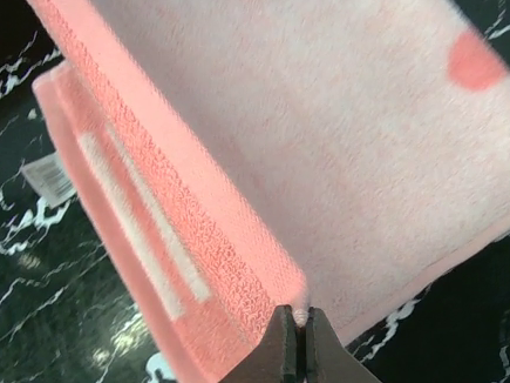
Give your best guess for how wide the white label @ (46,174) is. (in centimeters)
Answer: 2.3 centimeters
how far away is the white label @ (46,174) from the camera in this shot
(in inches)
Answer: 11.3 inches
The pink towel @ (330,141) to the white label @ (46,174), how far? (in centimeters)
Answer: 18.2 centimeters
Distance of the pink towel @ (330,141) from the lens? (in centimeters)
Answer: 24.4 centimeters
